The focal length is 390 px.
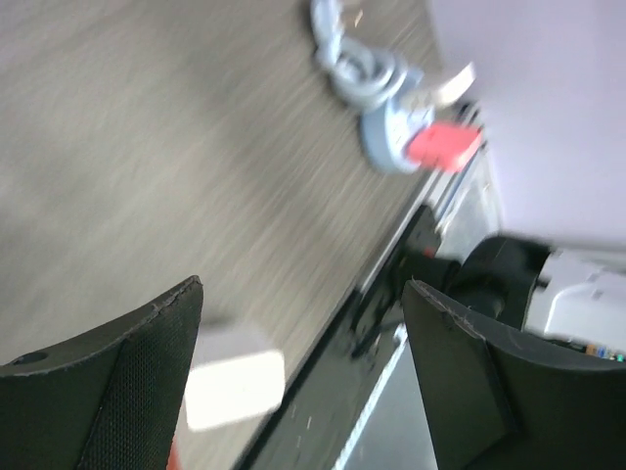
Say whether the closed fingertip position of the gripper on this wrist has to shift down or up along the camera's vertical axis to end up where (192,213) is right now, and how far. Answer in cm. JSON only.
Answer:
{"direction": "up", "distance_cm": 3.3}

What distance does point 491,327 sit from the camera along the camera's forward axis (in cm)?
9.4

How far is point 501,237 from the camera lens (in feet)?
1.24

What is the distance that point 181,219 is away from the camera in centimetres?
24.6

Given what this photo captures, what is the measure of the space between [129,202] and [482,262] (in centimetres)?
29.8

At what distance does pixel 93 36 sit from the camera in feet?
0.66

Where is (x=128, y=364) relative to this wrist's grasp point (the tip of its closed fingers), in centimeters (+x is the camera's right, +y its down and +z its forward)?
(-3.8, 1.0, -6.5)

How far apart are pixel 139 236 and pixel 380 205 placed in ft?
0.85

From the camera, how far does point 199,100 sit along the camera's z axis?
24.8cm

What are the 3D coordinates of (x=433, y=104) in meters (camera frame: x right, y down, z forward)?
(0.106, -0.117, 0.337)

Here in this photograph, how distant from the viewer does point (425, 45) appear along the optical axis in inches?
18.19

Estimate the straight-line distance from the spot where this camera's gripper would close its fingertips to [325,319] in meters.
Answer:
0.22

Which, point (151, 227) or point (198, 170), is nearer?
point (151, 227)

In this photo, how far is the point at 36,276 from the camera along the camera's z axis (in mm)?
190

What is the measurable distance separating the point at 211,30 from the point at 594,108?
49.3 cm

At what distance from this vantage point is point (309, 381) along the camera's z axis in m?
0.35

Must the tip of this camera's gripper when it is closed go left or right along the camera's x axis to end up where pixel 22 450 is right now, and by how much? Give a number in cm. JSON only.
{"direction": "left", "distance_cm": 4.0}

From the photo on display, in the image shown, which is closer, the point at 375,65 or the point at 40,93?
the point at 40,93

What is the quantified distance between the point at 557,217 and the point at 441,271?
372mm

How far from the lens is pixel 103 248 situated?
0.21 meters

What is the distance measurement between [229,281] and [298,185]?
0.327 ft

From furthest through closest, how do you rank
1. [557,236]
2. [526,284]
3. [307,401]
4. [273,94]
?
[557,236], [307,401], [526,284], [273,94]

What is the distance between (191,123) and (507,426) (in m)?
0.23

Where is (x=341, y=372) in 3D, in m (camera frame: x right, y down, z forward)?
(0.028, 0.136, 0.386)

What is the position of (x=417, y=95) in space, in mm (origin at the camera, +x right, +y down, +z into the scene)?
(92, -127, 342)

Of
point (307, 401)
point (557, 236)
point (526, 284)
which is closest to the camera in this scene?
point (526, 284)

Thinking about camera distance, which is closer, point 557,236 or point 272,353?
point 272,353
